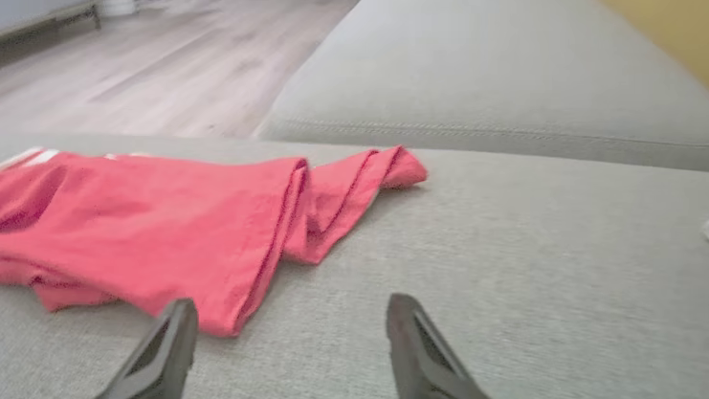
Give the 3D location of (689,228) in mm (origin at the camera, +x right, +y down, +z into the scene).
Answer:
(192, 18, 297)

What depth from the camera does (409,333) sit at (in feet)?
0.301

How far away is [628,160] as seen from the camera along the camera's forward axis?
1.742 feet

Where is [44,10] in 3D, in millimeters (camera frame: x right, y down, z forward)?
(-1572, -975, 2337)

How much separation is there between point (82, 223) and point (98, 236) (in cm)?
1.5

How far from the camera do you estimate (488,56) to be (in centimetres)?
66.0

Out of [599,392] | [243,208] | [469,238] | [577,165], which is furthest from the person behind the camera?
[577,165]

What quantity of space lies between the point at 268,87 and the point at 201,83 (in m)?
0.280

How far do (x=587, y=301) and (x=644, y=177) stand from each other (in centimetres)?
17.3

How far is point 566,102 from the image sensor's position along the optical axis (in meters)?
0.563

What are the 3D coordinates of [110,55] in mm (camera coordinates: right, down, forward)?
(-1172, -700, 2240)

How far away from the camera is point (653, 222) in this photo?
29.9 cm

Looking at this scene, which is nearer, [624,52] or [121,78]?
[624,52]

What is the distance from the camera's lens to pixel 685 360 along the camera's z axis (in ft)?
0.667

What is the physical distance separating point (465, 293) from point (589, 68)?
1.667 feet

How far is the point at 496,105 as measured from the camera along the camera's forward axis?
564mm

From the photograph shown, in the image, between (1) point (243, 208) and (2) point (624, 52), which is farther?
(2) point (624, 52)

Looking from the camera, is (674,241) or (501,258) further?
(674,241)

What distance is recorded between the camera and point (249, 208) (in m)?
0.245

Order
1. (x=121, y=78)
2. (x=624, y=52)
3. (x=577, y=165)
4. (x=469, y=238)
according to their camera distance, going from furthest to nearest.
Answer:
1. (x=121, y=78)
2. (x=624, y=52)
3. (x=577, y=165)
4. (x=469, y=238)

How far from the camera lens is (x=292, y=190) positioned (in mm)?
254

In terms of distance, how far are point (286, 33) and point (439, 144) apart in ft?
7.054

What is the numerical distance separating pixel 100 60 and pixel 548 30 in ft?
6.677
